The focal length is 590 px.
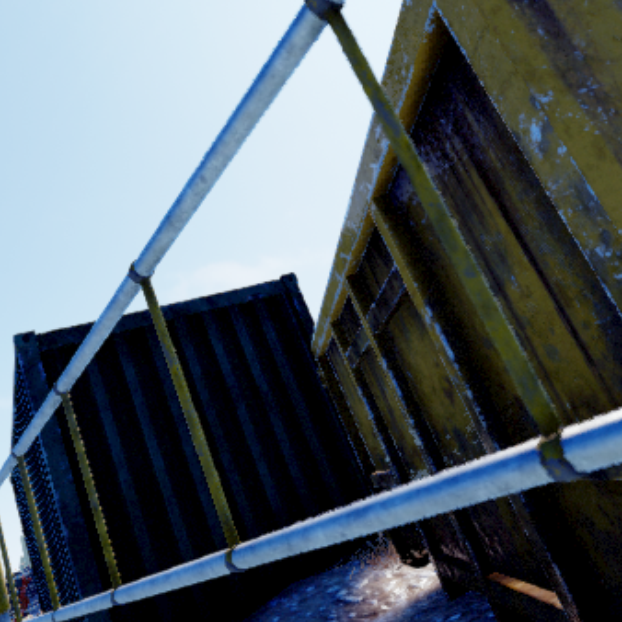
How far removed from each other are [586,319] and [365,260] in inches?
55.6

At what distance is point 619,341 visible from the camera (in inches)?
43.8

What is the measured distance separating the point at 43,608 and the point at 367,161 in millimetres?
9190

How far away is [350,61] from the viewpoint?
58 cm

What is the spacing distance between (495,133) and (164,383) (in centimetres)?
412

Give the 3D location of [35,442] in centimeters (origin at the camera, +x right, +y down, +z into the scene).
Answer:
(-216, 101, 489)

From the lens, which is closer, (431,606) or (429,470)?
(429,470)

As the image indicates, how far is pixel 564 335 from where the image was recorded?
1289 mm

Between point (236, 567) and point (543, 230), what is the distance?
0.86 meters

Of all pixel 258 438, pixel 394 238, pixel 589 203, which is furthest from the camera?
pixel 258 438

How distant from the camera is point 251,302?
218 inches

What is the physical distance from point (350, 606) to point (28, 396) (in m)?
2.73

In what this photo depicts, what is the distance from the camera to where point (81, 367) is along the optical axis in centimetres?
139

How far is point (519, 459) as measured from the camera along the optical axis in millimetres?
503

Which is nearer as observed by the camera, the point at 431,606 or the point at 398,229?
the point at 398,229

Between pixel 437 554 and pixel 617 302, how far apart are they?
2.56m

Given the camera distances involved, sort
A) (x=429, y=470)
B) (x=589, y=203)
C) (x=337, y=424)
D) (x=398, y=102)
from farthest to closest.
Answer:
(x=337, y=424) > (x=429, y=470) > (x=398, y=102) > (x=589, y=203)

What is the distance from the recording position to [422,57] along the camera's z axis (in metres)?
1.30

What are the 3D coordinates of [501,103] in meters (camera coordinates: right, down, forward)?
(0.36, -0.39, 1.05)

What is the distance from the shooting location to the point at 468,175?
55.8 inches

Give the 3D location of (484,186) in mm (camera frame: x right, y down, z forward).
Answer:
(417, -300, 1363)

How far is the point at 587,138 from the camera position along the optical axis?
3.09 feet

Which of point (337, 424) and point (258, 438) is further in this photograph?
point (337, 424)
